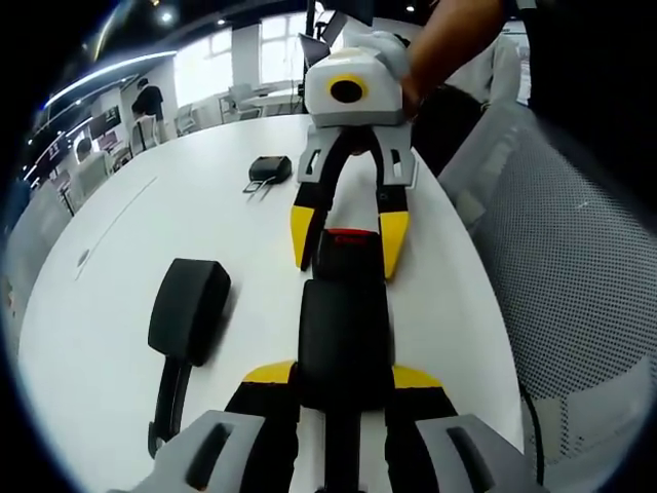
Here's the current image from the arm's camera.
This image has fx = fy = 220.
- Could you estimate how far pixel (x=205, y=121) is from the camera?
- 3017 mm
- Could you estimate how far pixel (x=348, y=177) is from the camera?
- 285 mm
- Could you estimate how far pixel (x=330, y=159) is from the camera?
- 173 mm
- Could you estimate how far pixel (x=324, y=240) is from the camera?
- 158 mm
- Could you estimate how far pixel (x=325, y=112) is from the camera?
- 144 mm
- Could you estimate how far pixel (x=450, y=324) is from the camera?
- 145 mm
